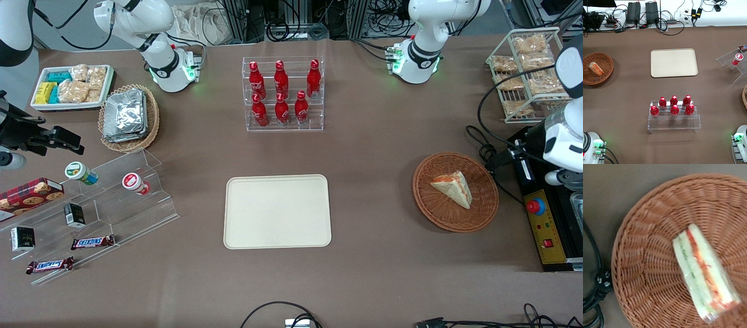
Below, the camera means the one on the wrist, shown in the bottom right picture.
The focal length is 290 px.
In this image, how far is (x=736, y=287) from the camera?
0.468 m

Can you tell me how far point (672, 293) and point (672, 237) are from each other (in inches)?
3.74

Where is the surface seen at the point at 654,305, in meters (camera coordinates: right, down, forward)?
(-0.018, 0.102, 0.500)

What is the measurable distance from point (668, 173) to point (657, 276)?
0.171m

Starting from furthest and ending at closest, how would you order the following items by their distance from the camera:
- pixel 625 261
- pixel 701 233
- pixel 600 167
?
pixel 600 167, pixel 625 261, pixel 701 233

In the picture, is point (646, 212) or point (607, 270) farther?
point (607, 270)

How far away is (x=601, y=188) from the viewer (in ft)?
1.674

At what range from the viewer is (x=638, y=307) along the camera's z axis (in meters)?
0.481

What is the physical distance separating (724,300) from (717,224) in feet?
0.474

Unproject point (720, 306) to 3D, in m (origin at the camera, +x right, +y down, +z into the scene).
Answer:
(0.071, 0.078, 0.363)

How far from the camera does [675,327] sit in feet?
1.612

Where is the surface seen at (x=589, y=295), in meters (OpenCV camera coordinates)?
(-0.131, 0.089, 0.537)

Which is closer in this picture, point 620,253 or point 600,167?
point 620,253

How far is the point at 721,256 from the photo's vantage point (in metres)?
0.463

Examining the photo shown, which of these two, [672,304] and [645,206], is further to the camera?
[672,304]

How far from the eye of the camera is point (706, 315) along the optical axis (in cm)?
36.3

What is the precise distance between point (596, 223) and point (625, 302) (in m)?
0.146

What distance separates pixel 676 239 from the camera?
46.3 centimetres

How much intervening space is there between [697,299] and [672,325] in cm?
13.6

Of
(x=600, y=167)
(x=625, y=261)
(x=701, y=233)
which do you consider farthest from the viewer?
(x=600, y=167)

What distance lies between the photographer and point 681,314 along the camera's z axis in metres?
0.495

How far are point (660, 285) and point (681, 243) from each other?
93 millimetres

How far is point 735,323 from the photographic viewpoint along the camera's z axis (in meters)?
0.474
